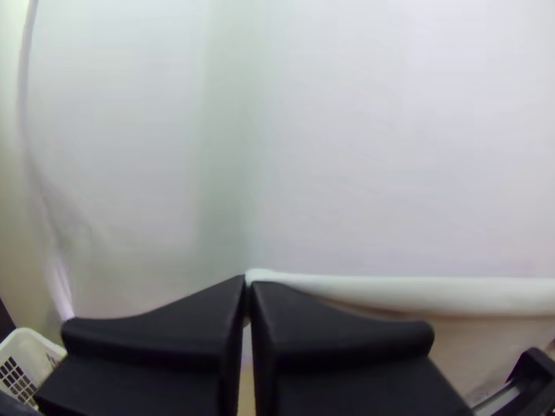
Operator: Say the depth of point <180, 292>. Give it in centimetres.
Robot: Around 54.2 centimetres.
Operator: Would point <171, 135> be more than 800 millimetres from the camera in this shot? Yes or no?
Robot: no
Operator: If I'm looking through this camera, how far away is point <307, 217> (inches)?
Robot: About 18.4 inches.
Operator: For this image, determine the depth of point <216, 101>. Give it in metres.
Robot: 0.400 metres from the camera.
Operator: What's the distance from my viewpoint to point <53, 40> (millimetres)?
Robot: Estimated at 340 millimetres.
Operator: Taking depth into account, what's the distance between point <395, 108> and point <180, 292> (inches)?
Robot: approx 22.1 inches
